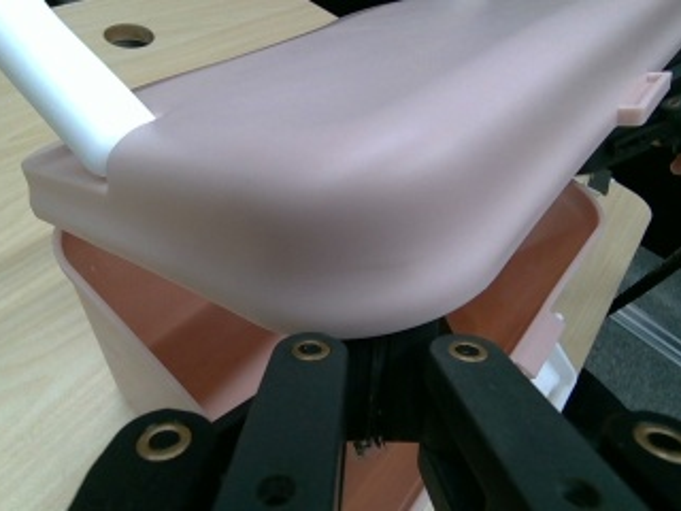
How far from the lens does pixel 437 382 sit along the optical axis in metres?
0.071

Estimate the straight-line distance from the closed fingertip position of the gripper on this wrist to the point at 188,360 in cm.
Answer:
18.9

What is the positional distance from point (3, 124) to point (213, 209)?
1.231 feet

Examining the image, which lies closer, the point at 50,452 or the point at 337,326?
the point at 337,326

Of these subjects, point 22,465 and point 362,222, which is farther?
point 22,465

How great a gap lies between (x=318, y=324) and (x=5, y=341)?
25.4cm

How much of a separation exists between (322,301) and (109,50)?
477 mm

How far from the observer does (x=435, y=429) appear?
0.075m

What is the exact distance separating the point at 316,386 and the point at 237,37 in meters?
0.532

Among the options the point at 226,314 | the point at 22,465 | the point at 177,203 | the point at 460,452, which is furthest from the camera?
the point at 226,314

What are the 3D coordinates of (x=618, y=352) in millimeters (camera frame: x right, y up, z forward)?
(720, -252, 1224)

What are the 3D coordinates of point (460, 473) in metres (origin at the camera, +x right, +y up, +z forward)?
(0.018, -0.032, 0.069)

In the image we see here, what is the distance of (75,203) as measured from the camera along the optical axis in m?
0.124

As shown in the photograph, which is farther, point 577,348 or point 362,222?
point 577,348

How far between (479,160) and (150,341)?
0.235m

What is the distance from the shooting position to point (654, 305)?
4.440 ft

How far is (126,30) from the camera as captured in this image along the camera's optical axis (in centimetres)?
48.1

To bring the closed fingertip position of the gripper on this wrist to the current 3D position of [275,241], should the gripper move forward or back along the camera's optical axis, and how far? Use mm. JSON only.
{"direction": "back", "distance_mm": 34}

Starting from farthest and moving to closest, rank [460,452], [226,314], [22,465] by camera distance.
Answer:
[226,314]
[22,465]
[460,452]

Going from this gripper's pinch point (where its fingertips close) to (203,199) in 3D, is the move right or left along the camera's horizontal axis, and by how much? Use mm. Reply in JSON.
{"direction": "left", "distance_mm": 30}

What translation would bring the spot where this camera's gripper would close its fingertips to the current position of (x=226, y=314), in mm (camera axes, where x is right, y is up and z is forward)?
(-78, -30, 180)

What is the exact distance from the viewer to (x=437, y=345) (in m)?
0.075

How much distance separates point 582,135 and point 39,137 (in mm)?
381

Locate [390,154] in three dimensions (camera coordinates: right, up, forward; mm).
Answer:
(8, 17, 77)

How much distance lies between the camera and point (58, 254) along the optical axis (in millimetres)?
154

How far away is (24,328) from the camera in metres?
0.259

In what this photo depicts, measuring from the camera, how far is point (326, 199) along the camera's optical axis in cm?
7.5
